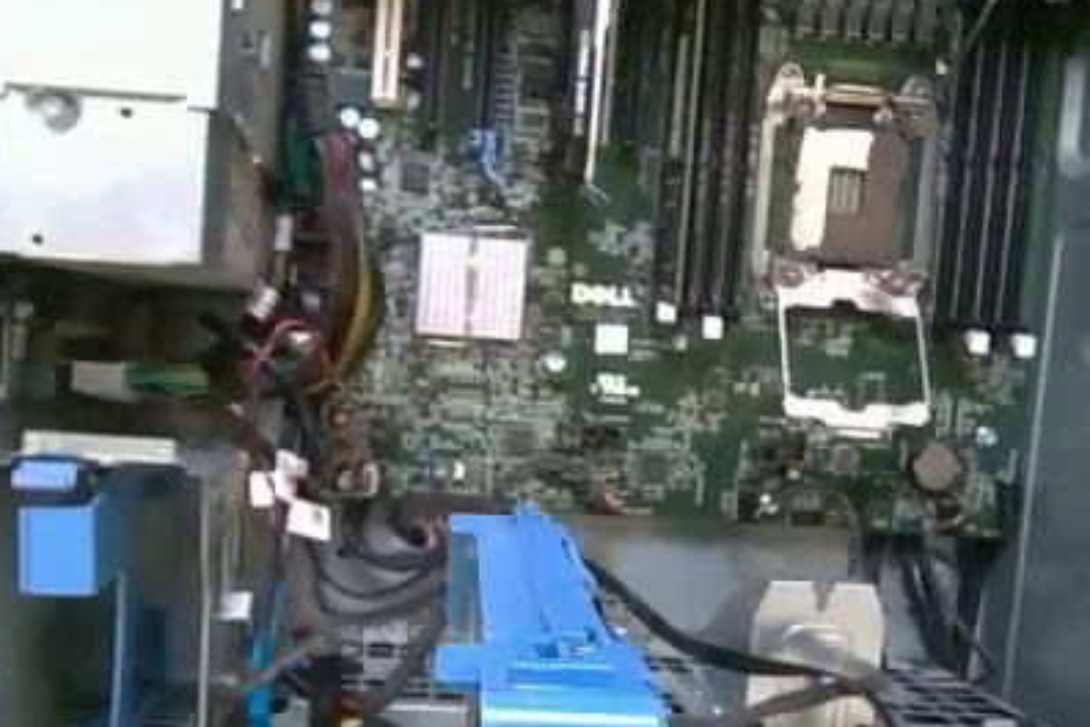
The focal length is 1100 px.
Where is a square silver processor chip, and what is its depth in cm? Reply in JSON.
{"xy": [472, 271], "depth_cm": 45.5}
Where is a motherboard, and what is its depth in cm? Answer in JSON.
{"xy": [692, 103], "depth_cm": 45.7}
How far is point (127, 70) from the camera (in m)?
0.305
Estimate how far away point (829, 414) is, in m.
0.475
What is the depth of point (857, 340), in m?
0.473
